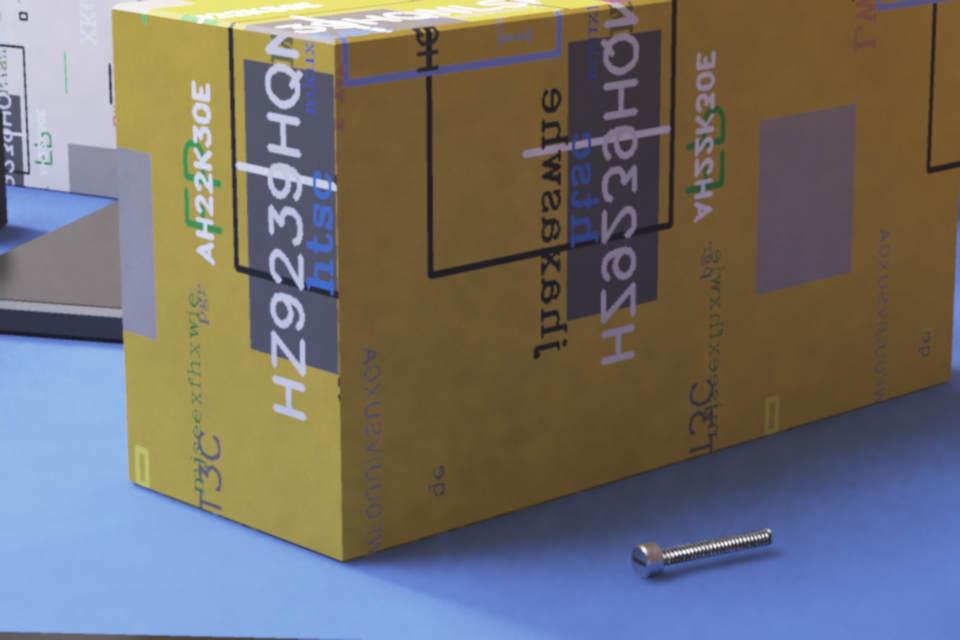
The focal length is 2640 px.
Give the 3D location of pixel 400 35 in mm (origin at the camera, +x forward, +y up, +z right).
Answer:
(430, 46, -13)

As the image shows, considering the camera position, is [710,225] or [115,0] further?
[115,0]

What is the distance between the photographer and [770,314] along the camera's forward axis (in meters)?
0.51

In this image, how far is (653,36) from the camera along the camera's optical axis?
471mm

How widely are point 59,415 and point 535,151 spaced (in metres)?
0.13

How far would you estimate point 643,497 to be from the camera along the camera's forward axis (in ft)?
1.57

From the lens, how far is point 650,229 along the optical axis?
0.48m

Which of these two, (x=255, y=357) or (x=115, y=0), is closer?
(x=255, y=357)

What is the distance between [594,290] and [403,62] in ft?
0.21

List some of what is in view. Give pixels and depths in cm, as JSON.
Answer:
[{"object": "box", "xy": [516, 244], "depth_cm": 45.7}]

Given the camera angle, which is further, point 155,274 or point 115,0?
point 115,0

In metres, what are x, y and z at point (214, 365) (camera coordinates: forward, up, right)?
(0.460, -0.008, -0.046)

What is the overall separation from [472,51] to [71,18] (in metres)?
0.31

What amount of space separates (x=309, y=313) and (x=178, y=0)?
68 millimetres

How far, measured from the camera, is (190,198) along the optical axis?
0.46 metres

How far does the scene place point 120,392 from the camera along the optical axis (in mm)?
547

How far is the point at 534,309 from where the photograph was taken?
0.46m

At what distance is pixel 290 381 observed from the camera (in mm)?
444
